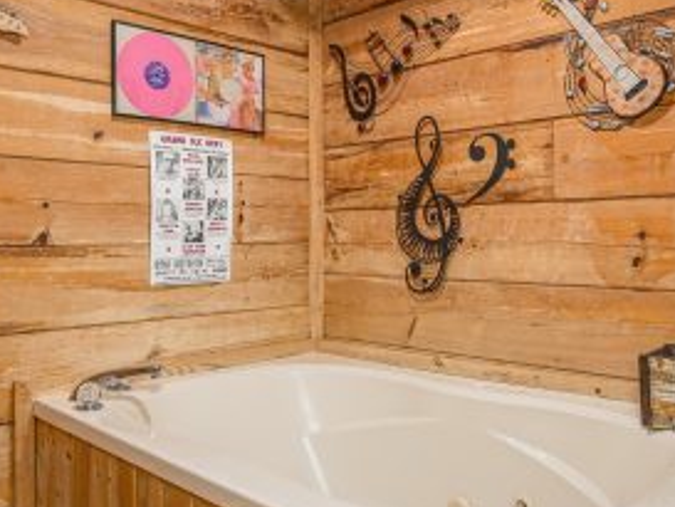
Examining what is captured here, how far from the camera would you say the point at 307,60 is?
2752 mm

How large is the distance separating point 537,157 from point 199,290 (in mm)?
1207

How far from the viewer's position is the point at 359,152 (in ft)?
8.59

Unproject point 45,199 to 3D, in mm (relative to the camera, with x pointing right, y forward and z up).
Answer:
(-831, 2093, 157)

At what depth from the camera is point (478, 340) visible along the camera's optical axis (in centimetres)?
225

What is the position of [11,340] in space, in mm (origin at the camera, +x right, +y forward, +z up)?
(-904, 2043, -242)

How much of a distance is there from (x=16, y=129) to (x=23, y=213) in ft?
0.77

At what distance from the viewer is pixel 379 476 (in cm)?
211

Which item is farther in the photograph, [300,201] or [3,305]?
[300,201]

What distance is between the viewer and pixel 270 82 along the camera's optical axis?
2642 mm

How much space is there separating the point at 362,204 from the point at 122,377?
1.03 m

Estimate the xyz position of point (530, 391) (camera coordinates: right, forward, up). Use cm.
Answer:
(57, 203, -40)

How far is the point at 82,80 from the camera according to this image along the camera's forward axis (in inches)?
85.1

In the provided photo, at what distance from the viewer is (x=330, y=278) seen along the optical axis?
2.75 m

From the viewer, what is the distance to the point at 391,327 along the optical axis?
8.26 ft

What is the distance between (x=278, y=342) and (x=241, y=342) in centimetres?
17

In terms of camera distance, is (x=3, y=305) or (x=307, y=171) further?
(x=307, y=171)

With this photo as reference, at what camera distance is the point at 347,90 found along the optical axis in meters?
2.66

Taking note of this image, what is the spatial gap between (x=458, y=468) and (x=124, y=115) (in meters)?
1.47

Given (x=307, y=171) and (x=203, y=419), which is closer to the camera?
(x=203, y=419)

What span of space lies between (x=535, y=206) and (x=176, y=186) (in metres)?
1.16
